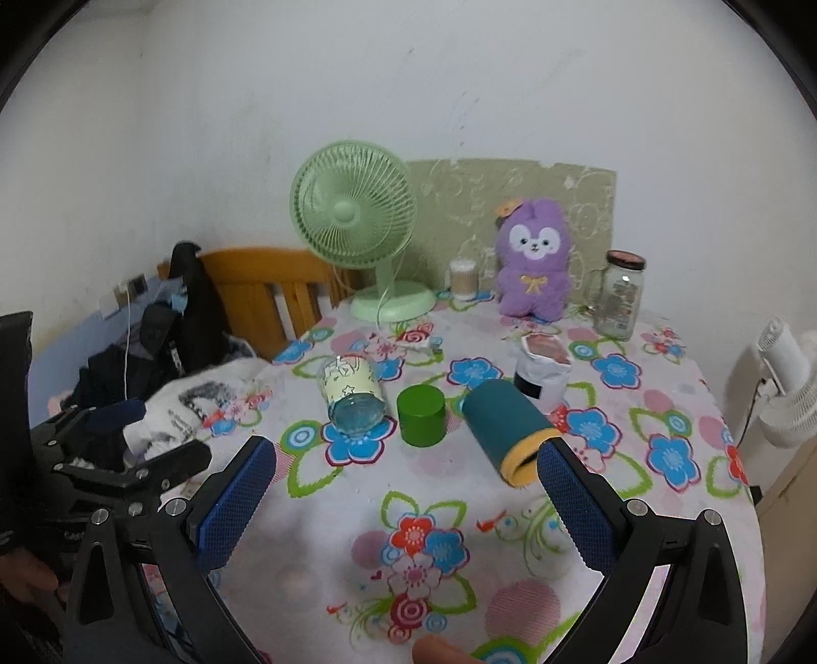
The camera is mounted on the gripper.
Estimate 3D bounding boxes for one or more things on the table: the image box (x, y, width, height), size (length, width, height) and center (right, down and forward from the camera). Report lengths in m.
green cylinder: [396, 385, 50, 62], [0.048, 0.046, 0.046], [0.013, 0.091, 0.320] m

